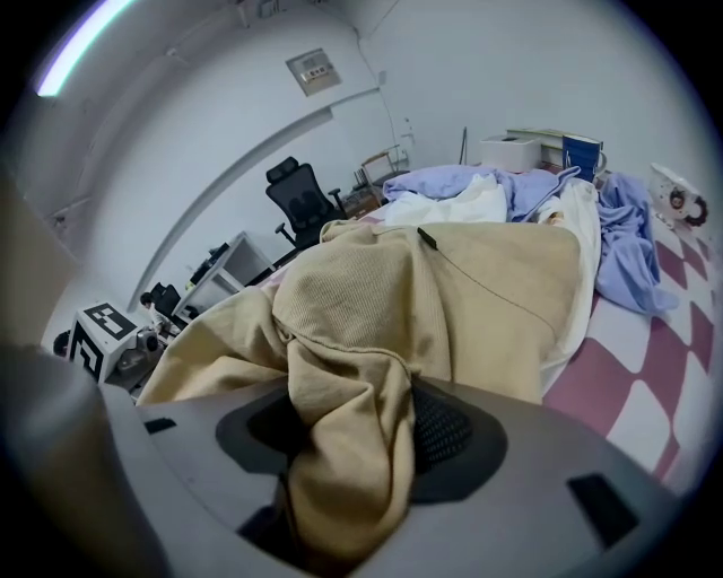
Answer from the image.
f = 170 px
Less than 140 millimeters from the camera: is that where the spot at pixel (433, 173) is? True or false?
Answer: false
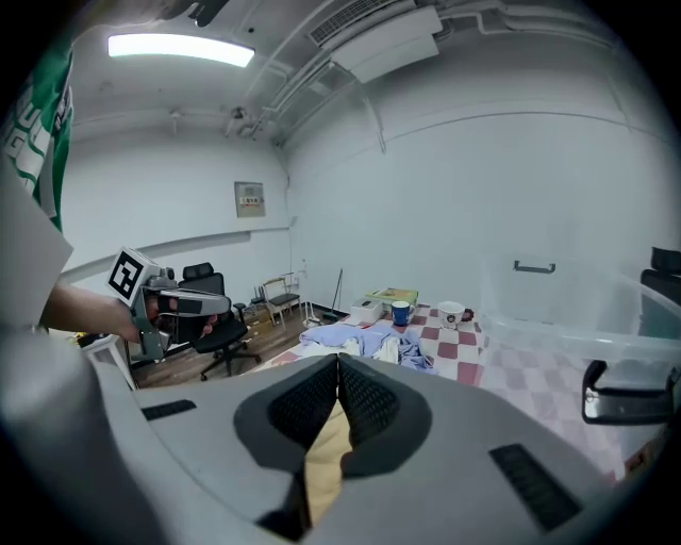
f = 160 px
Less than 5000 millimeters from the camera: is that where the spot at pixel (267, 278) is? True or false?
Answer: true
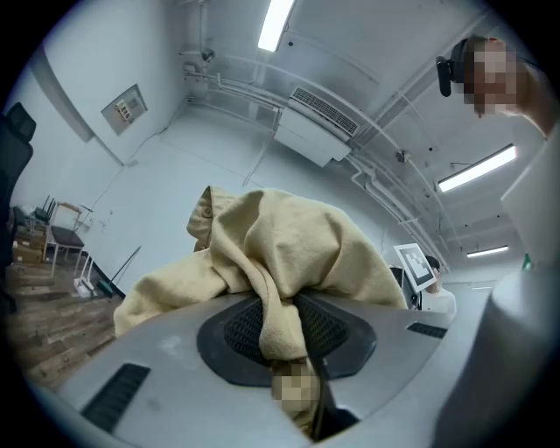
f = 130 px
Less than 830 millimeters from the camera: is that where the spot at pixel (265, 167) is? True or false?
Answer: false
